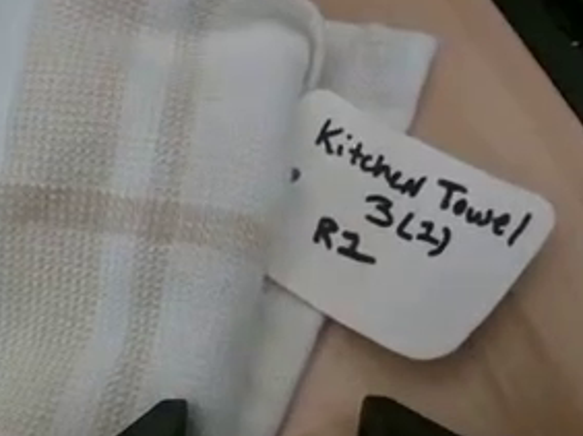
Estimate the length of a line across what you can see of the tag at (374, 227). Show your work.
True size ≈ 3.7 cm
Opposite edges: (292, 187), (505, 293)
Size in pixels = √((505 − 292)² + (293 − 187)²) = 238 px
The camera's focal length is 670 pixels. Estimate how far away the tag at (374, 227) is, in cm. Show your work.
Distance = focal length × true size ÷ size in pixels = 670 × 3.7 ÷ 238 = 10.4 cm
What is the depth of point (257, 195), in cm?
11.1
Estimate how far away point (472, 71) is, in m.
0.12
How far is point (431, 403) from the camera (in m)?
0.10
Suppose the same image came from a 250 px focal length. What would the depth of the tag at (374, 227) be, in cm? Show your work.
Distance = focal length × true size ÷ size in pixels = 250 × 3.7 ÷ 238 = 3.9 cm
